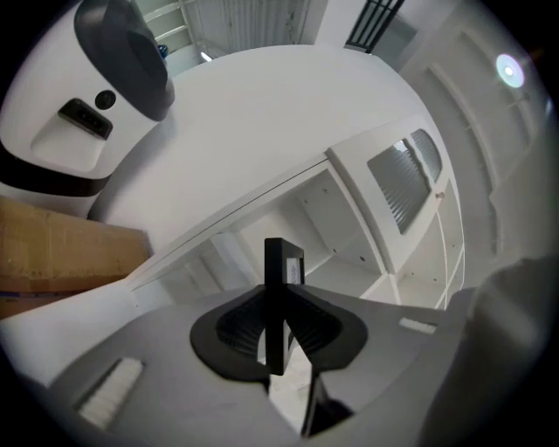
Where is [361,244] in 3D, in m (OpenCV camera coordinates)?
(0.182, 0.048, 0.258)

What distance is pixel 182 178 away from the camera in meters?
0.427

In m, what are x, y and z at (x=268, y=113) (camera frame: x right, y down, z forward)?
(-0.040, -0.468, 0.473)

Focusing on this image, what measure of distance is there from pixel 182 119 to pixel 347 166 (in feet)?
2.351

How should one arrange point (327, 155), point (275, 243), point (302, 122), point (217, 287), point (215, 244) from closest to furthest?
point (275, 243) → point (215, 244) → point (327, 155) → point (217, 287) → point (302, 122)

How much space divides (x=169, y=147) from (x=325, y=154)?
0.620 meters

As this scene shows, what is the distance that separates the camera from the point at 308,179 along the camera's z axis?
22.8 centimetres

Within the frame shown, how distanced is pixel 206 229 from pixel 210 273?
0.300 metres

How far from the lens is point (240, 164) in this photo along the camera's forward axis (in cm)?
44.8

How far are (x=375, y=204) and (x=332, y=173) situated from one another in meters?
0.103

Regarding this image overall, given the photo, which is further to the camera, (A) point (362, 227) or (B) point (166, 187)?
(B) point (166, 187)

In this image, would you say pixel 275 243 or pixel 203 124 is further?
pixel 203 124

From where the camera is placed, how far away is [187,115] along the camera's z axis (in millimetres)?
437

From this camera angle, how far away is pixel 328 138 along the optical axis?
1.615 feet

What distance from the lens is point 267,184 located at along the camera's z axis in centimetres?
21.0

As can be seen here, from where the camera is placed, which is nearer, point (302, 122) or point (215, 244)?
point (215, 244)

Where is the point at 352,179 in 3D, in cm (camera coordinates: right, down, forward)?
(13.5, -7.8, 21.3)

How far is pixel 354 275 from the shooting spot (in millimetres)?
289

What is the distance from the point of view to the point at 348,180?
219 millimetres

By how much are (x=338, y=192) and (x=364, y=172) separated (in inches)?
2.62

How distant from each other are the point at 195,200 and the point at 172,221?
0.400ft

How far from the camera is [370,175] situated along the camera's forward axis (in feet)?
0.722

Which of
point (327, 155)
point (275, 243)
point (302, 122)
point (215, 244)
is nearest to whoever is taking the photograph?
point (275, 243)
